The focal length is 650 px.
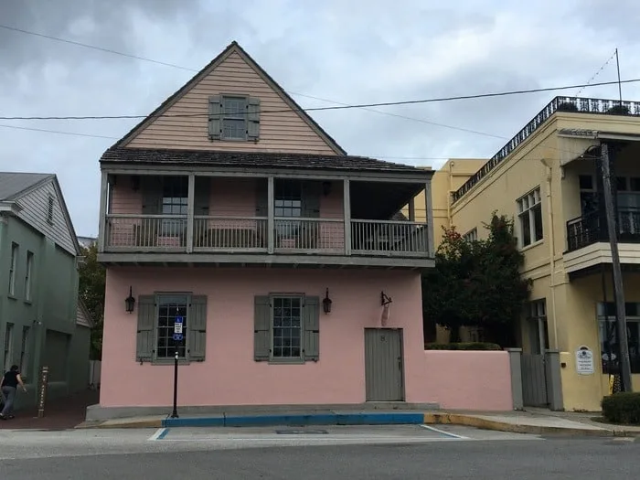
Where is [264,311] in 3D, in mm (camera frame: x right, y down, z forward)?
(-1397, 1801, 16516)

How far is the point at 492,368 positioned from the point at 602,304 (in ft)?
12.0

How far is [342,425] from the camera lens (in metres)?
14.8

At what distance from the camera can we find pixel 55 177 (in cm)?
2467

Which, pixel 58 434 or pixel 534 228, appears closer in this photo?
pixel 58 434

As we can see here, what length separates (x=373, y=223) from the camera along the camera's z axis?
17.0 meters

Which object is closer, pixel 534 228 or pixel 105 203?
pixel 105 203

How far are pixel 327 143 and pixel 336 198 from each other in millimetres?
1718

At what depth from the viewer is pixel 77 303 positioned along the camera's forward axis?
28547mm

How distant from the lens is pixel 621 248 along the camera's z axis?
16.4 m

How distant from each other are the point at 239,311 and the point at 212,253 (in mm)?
1711

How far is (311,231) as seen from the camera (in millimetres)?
17000

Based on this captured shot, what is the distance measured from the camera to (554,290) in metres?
18.3

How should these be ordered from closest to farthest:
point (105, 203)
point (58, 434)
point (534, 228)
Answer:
point (58, 434), point (105, 203), point (534, 228)

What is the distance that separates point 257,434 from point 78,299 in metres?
18.6

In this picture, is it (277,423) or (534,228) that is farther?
(534,228)

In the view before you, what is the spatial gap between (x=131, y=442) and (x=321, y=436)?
3522 millimetres

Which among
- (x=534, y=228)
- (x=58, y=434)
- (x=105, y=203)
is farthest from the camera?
(x=534, y=228)

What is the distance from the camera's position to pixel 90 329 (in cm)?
3156

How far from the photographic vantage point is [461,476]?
786 centimetres

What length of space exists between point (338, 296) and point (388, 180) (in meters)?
3.25

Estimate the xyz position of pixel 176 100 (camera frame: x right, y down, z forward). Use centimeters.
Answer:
(-405, -393, 1839)

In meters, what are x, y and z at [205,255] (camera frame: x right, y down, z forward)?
(-2.75, 0.37, 15.70)
